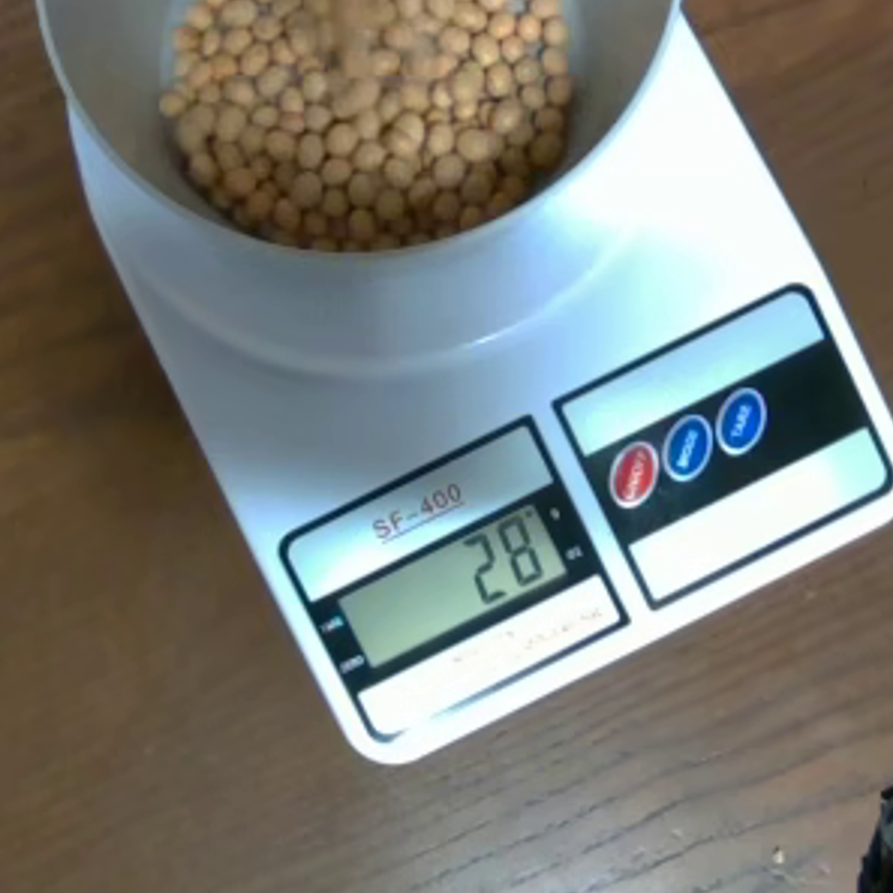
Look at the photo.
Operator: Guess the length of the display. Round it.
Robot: 5 centimeters
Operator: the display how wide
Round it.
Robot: 2 centimeters
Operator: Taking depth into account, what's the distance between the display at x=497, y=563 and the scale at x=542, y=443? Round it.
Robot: 3 centimeters
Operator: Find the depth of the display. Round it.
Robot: 23 centimeters
